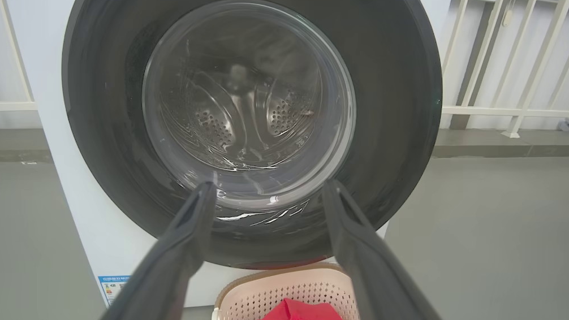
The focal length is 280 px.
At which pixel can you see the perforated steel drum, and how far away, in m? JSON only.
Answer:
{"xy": [280, 113], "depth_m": 0.479}

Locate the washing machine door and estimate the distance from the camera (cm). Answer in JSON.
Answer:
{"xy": [393, 89], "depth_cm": 40.6}

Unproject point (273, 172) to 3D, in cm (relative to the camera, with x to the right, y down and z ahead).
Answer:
(-2.0, 2.4, 50.9)

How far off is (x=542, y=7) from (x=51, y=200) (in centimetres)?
224.8

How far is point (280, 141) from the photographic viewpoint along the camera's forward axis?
1.634ft

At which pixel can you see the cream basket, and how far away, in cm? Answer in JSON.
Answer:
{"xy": [280, 292], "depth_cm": 56.4}

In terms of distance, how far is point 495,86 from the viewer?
149.5 cm

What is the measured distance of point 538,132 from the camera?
1.649 metres

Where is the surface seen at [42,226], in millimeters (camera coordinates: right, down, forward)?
(-701, 195, 741)

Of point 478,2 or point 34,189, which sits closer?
point 34,189

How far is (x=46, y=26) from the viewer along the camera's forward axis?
0.317 meters

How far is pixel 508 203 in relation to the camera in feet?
4.123

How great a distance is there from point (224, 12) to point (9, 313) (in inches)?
29.16

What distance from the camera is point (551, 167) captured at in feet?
5.386

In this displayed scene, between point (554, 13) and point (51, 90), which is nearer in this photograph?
point (51, 90)

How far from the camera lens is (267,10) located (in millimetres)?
372

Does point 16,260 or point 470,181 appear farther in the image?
point 470,181

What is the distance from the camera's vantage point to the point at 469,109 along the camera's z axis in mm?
1493

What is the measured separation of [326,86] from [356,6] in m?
0.124

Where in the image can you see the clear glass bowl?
(246, 60)

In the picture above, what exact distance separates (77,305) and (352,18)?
77.2cm
